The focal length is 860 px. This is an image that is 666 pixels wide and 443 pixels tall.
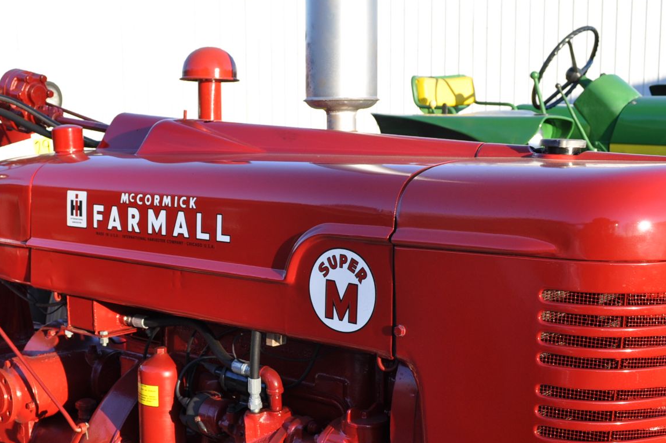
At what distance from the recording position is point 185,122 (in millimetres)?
2261

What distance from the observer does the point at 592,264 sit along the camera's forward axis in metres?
1.36

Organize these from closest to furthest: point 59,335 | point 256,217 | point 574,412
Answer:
point 574,412
point 256,217
point 59,335

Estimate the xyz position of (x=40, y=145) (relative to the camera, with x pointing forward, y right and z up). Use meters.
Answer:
(3.31, -1.14, 0.30)

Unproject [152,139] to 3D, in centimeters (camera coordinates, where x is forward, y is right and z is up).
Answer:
(225, -47, 22)

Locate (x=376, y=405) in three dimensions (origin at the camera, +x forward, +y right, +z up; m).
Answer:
(1.79, 0.09, -0.38)

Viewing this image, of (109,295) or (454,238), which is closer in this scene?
(454,238)

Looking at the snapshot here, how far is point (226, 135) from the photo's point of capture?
7.20 feet

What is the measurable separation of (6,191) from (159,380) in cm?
70

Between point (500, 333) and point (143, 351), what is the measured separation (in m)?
1.23

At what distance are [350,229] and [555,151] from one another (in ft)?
1.45

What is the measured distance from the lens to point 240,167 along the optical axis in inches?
72.9

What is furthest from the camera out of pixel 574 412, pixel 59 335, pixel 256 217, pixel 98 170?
pixel 59 335

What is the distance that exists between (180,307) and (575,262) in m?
0.88

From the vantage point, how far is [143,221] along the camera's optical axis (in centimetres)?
194

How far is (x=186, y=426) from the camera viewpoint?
2.10 meters

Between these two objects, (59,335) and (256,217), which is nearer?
(256,217)

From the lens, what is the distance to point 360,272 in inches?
61.9

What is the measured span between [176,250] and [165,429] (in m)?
0.49

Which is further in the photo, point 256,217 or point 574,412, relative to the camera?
point 256,217

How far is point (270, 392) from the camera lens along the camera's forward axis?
183 cm

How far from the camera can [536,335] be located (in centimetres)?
140

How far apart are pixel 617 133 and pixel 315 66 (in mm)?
2291
